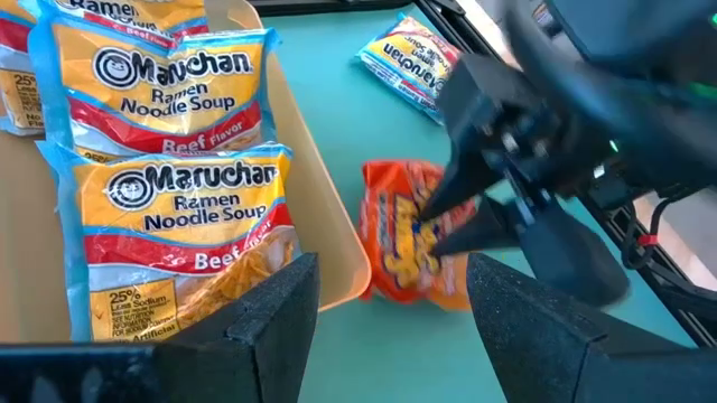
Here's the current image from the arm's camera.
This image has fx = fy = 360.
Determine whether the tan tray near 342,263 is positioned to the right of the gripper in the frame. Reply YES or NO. NO.
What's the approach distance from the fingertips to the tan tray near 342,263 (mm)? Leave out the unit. 112
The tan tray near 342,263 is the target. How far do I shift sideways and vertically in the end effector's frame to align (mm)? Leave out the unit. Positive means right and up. [-23, -60]
